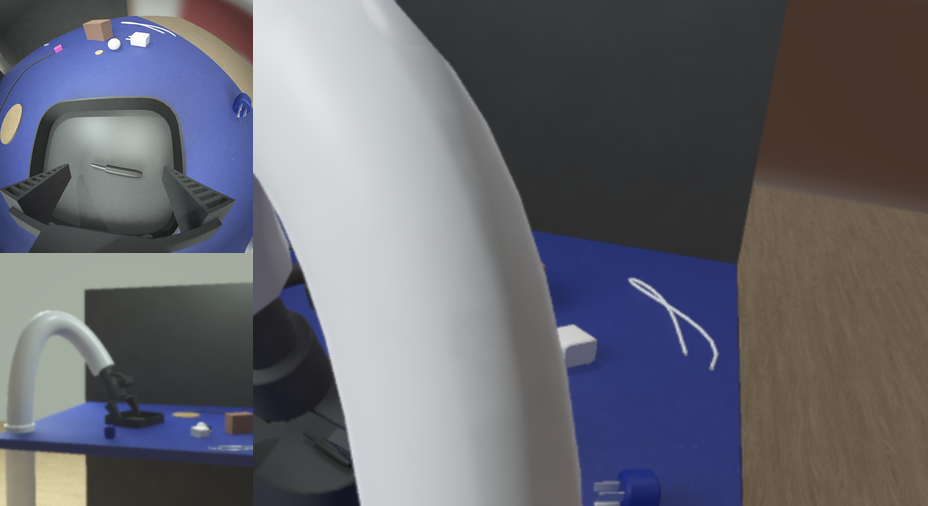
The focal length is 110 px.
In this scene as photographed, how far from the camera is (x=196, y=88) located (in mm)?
158

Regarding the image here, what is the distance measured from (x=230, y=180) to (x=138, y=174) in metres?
0.134

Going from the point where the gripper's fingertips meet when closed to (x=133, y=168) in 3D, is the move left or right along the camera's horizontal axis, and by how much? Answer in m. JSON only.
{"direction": "right", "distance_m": 0.019}

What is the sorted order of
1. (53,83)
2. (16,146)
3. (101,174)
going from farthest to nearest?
(53,83) > (16,146) > (101,174)

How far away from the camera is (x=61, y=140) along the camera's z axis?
0.439 ft

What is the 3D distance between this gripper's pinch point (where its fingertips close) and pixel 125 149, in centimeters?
3.2

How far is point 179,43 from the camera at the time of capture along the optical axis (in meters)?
0.226

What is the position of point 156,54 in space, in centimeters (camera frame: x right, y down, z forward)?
(6.3, -15.2, 20.0)

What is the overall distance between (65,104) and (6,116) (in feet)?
0.736

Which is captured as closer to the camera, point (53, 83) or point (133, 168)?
point (133, 168)

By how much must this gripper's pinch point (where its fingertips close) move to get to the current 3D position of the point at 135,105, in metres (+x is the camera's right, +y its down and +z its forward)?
(0.023, -0.072, 0.031)

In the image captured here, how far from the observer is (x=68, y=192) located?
10.7cm

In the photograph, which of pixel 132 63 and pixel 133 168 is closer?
pixel 133 168

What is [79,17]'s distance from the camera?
381mm

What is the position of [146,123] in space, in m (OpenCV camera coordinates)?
(0.024, -0.004, 0.135)

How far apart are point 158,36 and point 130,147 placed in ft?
1.062

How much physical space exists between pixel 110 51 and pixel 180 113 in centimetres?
20.0

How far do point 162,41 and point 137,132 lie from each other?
265 millimetres

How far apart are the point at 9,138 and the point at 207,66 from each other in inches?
17.80

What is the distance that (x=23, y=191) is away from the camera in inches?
1.55

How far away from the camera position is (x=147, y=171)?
113 mm

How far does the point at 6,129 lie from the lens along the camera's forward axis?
0.151m

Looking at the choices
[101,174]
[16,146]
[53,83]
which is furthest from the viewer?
[53,83]

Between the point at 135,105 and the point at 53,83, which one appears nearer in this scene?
the point at 135,105

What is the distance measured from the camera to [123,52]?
20.9 centimetres

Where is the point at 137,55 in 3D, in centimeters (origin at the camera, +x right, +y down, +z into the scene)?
(2.3, -14.4, 19.9)
